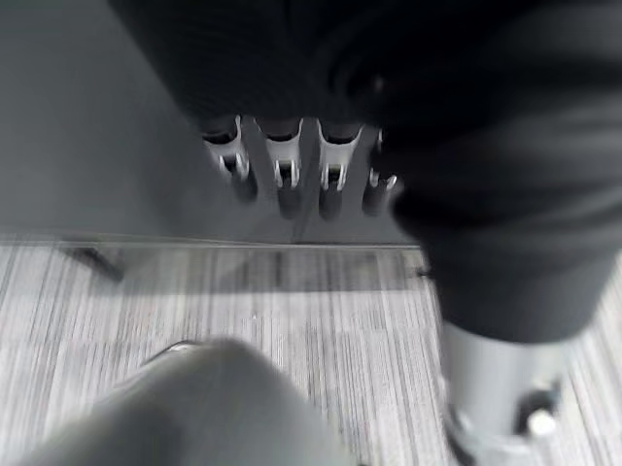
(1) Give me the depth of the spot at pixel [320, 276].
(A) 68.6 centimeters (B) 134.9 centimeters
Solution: A
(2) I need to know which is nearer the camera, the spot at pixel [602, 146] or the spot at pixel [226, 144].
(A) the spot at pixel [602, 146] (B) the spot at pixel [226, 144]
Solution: A
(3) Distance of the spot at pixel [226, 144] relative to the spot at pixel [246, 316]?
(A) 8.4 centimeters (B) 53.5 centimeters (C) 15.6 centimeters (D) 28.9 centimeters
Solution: B
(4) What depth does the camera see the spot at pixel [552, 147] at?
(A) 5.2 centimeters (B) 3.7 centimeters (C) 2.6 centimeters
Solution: A
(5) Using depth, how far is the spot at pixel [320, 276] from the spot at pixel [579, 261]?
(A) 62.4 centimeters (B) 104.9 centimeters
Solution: A
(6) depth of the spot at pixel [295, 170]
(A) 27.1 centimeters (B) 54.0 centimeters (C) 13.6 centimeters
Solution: C
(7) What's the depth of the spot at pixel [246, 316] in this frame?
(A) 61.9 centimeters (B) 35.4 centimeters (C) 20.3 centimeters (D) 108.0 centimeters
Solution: A
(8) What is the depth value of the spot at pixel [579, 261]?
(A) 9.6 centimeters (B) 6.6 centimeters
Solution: B
